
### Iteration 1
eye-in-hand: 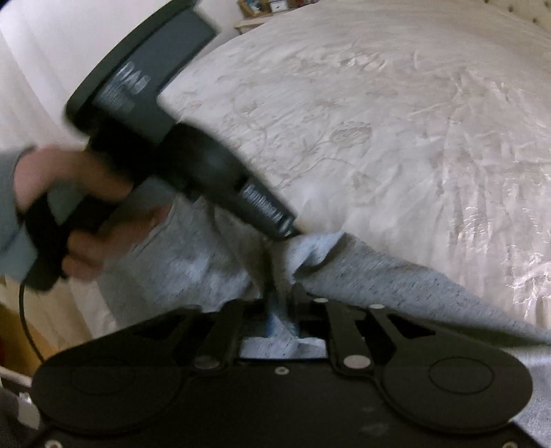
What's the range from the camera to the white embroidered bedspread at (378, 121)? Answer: 344 millimeters or so.
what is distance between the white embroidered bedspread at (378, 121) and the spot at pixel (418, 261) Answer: That's roughly 231 millimeters.

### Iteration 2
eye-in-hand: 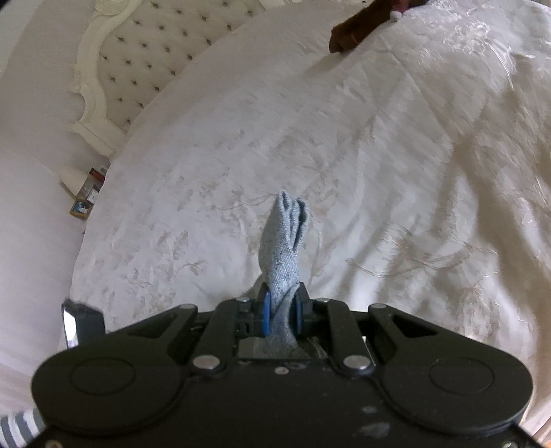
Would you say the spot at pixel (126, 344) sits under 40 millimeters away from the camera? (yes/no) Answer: No
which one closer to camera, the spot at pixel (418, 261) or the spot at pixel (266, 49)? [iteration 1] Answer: I'd say the spot at pixel (418, 261).
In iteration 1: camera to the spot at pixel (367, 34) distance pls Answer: I'd estimate 563 millimeters.
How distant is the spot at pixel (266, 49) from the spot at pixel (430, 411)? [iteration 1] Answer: Approximately 817 millimeters.
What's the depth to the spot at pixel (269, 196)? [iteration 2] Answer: Roughly 395 millimeters from the viewpoint.
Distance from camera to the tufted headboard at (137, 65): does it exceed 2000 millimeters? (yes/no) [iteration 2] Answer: No
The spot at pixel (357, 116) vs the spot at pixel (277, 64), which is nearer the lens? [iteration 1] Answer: the spot at pixel (357, 116)
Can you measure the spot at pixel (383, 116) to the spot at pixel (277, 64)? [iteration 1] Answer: Roughly 348 millimeters in a straight line.
